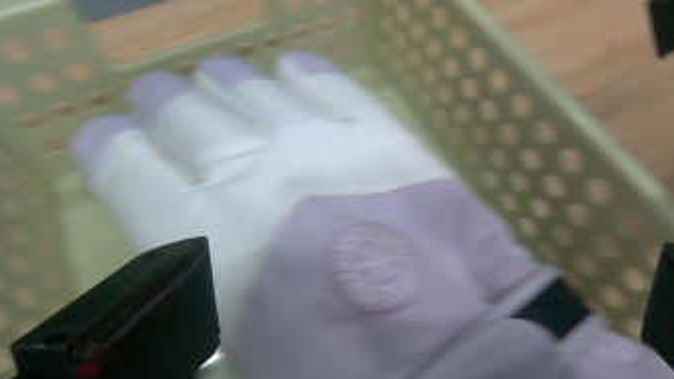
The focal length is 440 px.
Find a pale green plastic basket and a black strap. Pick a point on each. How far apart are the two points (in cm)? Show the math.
Pale green plastic basket: pixel (594, 215), depth ≈ 15.6 cm
Black strap: pixel (556, 309), depth ≈ 13.5 cm
Difference across the image ≈ 3.8 cm
Depth difference = 15.6 - 13.5 = 2.1 cm
Distance = sqrt(difference across the image^2 + depth difference^2) = sqrt(3.8^2 + 2.1^2) = 4.3 cm
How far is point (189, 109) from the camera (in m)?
0.17
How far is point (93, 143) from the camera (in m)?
0.17
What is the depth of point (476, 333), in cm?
12.7
